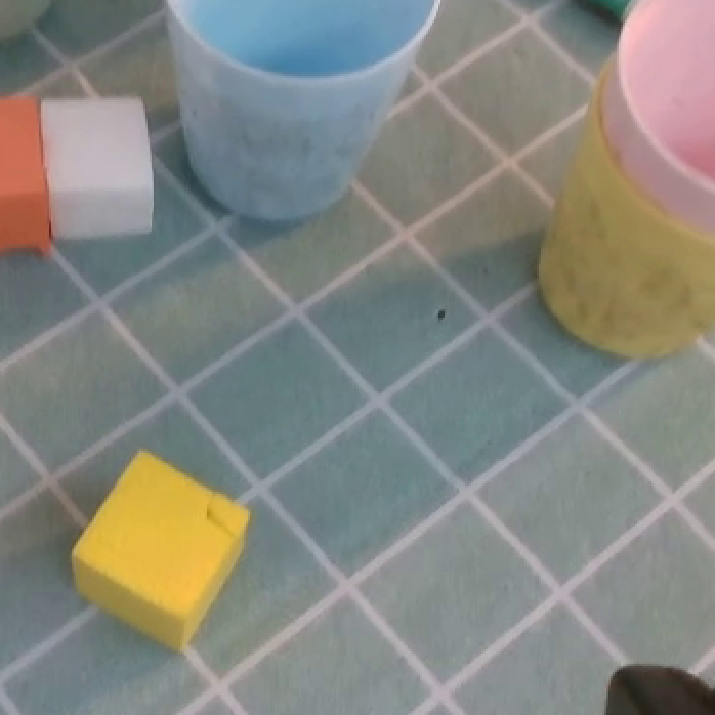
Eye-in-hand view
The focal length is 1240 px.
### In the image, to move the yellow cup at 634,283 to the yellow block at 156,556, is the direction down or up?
down

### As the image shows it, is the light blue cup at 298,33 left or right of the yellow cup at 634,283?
left

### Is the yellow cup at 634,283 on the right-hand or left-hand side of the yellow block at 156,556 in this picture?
right

